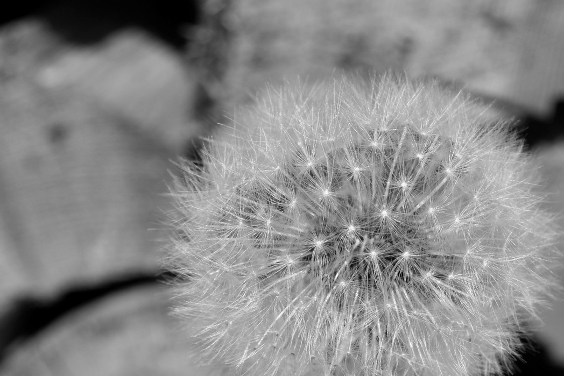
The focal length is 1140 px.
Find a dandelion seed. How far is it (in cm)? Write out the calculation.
Location: (361, 247)
Edges: (173, 257), (552, 239)
Span in pixels = √((552 − 173)² + (257 − 239)²) = 379 px
Physical span ≈ 4.5 cm
Distance = focal length × physical span ÷ span in pixels = 1140 × 4.5 ÷ 379 = 13.5 cm
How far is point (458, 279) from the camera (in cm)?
13.2
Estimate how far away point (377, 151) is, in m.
0.13
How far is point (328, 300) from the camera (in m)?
0.13
